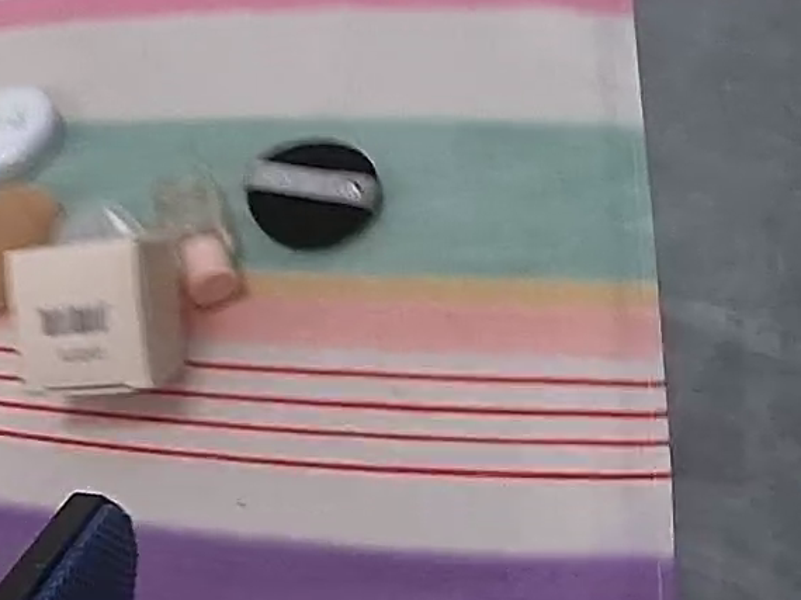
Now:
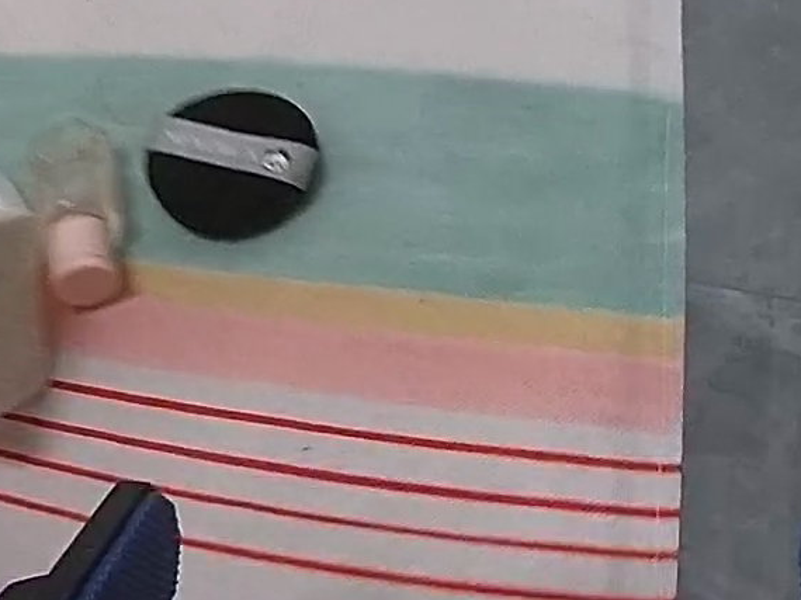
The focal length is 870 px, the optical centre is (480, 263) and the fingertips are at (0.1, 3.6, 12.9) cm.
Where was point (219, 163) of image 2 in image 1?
[305, 195]
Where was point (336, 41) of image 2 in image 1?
[377, 99]
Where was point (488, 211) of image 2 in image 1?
[508, 217]
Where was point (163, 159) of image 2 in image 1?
[259, 194]
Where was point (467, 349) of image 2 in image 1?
[501, 313]
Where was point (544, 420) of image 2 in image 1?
[561, 357]
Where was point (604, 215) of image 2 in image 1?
[594, 212]
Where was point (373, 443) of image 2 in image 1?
[438, 382]
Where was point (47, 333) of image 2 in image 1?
[183, 326]
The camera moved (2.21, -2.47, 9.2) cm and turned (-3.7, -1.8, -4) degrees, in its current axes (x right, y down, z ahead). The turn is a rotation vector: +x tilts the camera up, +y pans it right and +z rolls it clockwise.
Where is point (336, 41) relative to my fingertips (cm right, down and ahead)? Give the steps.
Same point in image 1: (377, 99)
Lens distortion: small
Corrected for the turn = (377, 99) rotated by (3.7, 1.8, 4) degrees = (417, 35)
Shift in x = 417 - 336 = 81 px
Pixels from centre = 417 - 480 = -63 px
Depth = (focal length × move right - pixels from centre × move ahead) / shift = (870 × 2.21 - (-63) × 9.2) / 81 = (1922.7 - (-579.6)) / 81 = 2502.3 / 81 = 30.9 cm
Right of the camera ≈ -5.3 cm
Down from the camera ≈ -8.2 cm
From the fingertips = (right, down, depth) - fingertips = (-5.3, -8.2, 30.9) - (0.1, 3.6, 12.9) = (-5.4, -11.8, 18.0) cm
Between the fingers? no
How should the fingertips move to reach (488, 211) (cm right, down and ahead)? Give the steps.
Same point in image 1: (508, 217)
Lens distortion: small
Corrected for the turn = (508, 217) rotated by (3.7, 1.8, 4) degrees = (541, 163)
Shift in x = 541 - 488 = 53 px
Pixels from centre = 541 - 480 = 61 px
Depth = (focal length × move right - pixels from centre × move ahead) / shift = (870 × 2.21 - 61 × 9.2) / 53 = (1922.7 - 561.2) / 53 = 1361.5 / 53 = 25.7 cm
Right of the camera = (x - centre x) × depth / focal length = (488 - 480) × 25.7 / 870 = 0.2 cm
Down from the camera = (y - centre y) × depth / focal length = (211 - 263) × 25.7 / 870 = -1.5 cm
From the fingertips = (right, down, depth) - fingertips = (0.2, -1.5, 25.7) - (0.1, 3.6, 12.9) = (0.1, -5.1, 12.8) cm
Between the fingers? no
